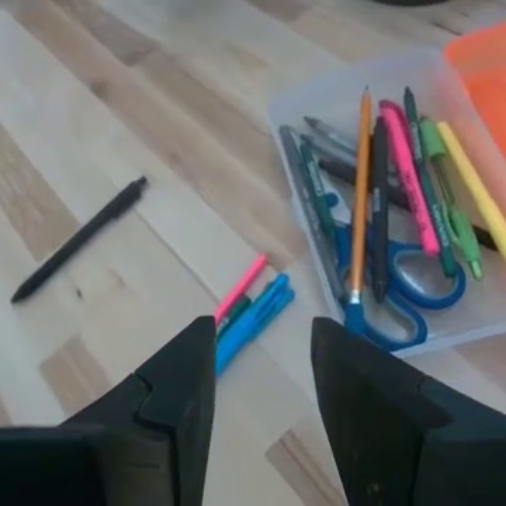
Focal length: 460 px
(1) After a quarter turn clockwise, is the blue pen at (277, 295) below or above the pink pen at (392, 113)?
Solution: Above
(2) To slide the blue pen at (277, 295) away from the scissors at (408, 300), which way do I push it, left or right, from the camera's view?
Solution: Left
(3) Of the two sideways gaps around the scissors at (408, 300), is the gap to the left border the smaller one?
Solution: No
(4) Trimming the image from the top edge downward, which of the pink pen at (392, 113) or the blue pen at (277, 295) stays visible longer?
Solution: The blue pen
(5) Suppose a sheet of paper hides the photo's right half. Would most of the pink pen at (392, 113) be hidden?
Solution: Yes
